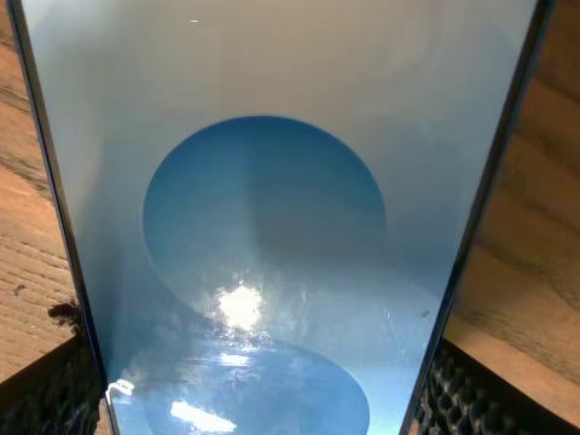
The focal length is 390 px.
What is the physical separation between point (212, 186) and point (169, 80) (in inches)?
0.78

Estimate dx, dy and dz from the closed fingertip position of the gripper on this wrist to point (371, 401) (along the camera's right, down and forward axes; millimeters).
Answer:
(27, 11, 1)

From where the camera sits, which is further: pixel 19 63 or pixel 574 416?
pixel 574 416

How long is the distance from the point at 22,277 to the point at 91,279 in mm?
18

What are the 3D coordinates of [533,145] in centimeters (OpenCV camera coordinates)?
(4.4, -1.3, 7.4)

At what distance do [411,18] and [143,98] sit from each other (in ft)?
0.149

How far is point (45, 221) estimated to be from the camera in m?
0.077

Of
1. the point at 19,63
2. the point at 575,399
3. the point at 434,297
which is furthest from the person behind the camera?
the point at 575,399

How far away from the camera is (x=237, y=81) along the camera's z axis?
0.065m

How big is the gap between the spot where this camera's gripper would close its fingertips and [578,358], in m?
0.079

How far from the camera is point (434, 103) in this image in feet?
0.225

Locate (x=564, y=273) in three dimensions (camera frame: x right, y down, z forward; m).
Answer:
(0.060, 0.012, 0.089)

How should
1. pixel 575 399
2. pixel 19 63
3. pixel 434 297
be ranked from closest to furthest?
pixel 19 63 → pixel 434 297 → pixel 575 399

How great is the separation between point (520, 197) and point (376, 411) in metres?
0.060

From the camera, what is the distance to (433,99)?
0.224ft

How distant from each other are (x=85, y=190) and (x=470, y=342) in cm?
9.3

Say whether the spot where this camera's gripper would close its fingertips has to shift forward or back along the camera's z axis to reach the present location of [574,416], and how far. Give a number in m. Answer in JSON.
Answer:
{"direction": "forward", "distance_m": 0.017}

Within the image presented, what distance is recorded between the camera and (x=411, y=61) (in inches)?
2.57

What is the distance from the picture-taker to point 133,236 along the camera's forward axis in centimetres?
7.6

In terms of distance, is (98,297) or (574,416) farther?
(574,416)

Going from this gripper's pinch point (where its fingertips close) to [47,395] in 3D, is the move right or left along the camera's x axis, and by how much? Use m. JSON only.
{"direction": "left", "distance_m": 0.040}

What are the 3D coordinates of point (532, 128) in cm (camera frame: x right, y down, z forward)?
(4.3, -1.6, 7.3)

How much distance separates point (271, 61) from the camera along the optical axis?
6.4 centimetres

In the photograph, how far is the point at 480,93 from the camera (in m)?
0.069

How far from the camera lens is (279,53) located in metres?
0.064

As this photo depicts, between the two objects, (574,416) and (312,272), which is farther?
(574,416)

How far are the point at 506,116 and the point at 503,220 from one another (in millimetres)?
22
